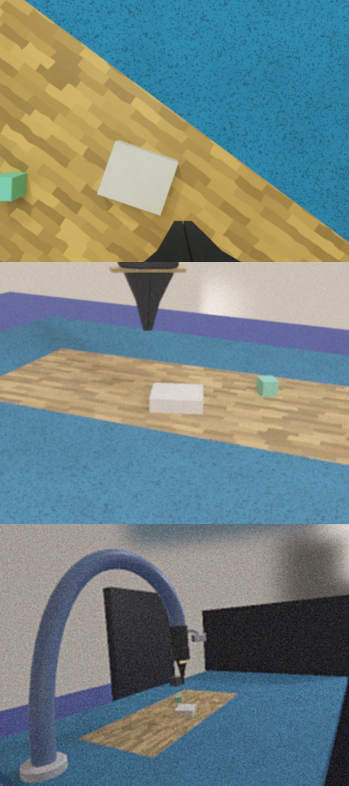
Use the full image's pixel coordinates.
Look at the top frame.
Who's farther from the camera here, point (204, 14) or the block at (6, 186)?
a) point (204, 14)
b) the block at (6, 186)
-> a) point (204, 14)
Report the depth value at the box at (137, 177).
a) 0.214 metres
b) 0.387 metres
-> a) 0.214 metres
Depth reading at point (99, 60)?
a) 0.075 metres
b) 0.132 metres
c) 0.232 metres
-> c) 0.232 metres
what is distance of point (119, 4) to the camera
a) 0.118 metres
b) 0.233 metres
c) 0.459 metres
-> b) 0.233 metres
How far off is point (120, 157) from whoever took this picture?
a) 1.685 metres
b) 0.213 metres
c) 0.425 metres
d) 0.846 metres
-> b) 0.213 metres
